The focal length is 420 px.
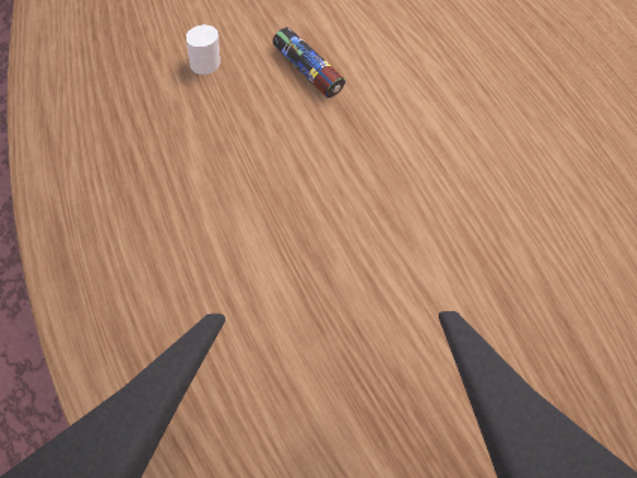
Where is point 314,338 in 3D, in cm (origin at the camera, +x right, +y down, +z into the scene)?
(-0.3, 5.5, 22.6)

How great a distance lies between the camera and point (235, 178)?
256 mm

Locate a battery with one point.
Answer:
(308, 62)

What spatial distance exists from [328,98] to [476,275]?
0.524 ft

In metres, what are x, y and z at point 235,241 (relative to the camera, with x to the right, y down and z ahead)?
(-0.049, 0.002, 0.241)

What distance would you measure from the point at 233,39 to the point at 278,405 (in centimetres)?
26.2

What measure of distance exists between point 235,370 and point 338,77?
19.9 centimetres

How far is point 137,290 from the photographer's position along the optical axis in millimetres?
224

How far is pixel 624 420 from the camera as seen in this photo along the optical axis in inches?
8.69

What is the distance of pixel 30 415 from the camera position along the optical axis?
2.381 feet

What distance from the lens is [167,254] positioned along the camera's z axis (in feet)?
0.766

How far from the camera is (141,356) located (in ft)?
0.693

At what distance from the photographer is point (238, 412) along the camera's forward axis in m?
0.207

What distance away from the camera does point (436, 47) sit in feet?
1.055

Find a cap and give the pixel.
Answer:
(203, 48)
